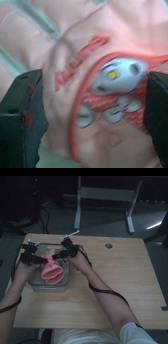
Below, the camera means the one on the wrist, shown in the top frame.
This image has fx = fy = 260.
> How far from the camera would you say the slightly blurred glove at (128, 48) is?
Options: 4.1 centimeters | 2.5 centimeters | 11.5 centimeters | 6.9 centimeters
11.5 centimeters
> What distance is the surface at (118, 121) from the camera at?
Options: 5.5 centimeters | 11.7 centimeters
11.7 centimeters
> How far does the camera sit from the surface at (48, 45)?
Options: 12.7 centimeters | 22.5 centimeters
12.7 centimeters
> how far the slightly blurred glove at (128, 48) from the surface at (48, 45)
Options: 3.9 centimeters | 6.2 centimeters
3.9 centimeters
